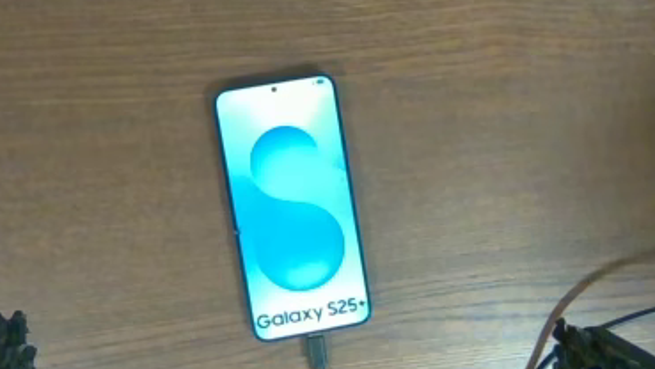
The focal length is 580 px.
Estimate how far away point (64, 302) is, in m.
0.353
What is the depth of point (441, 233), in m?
0.375
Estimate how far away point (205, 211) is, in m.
0.359
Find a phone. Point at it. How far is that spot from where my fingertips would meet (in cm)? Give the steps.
Where the fingertips would meet: pixel (298, 352), depth ≈ 9.5 cm
Phone: pixel (277, 117), depth ≈ 35.2 cm
Ahead = object depth - fingertip depth = 35.2 - 9.5 = 25.7 cm
Right of the fingertips ≈ -1.5 cm
Down from the fingertips ≈ -5.2 cm
Straight-line distance = sqrt(ahead^2 + right^2 + down^2) = sqrt(25.7^2 + (-1.5)^2 + (-5.2)^2) = 26.3 cm
